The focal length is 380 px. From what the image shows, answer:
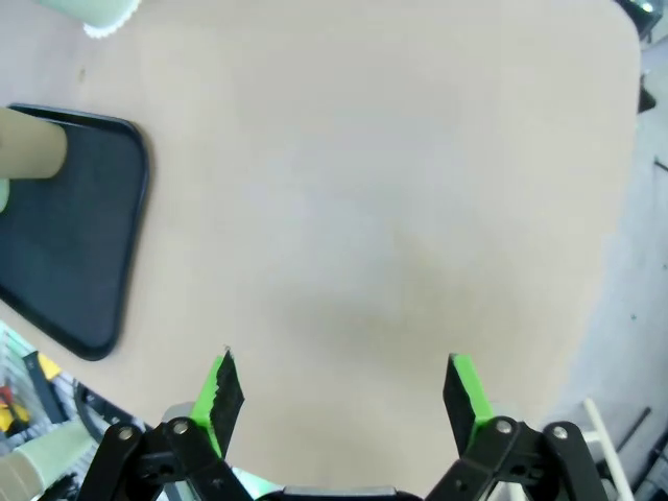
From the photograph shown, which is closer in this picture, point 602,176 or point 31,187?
point 602,176

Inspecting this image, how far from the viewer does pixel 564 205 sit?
0.284m

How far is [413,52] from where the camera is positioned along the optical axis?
28.9cm

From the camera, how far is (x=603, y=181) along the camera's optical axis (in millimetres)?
275

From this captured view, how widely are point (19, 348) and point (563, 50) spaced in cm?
98.6

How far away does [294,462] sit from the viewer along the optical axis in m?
0.341

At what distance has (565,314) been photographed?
292 millimetres

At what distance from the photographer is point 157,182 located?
0.331 m

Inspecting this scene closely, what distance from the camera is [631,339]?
1.066 metres

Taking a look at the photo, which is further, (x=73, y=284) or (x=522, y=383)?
(x=73, y=284)

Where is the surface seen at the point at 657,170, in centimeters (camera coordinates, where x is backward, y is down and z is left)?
(-99.7, -32.7, -115.2)

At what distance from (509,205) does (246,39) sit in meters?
0.280

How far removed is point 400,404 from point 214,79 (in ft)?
1.129

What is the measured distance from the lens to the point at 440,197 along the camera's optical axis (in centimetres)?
29.9

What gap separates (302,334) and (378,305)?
72 mm

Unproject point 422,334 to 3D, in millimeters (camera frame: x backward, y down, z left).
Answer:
(-312, 62, -70)

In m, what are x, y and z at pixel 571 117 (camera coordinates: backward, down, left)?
(-0.274, -0.127, -0.205)

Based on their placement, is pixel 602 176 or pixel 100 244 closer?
pixel 602 176

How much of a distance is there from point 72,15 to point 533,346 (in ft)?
1.885

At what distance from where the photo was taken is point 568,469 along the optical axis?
0.072m

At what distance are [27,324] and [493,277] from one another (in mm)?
547
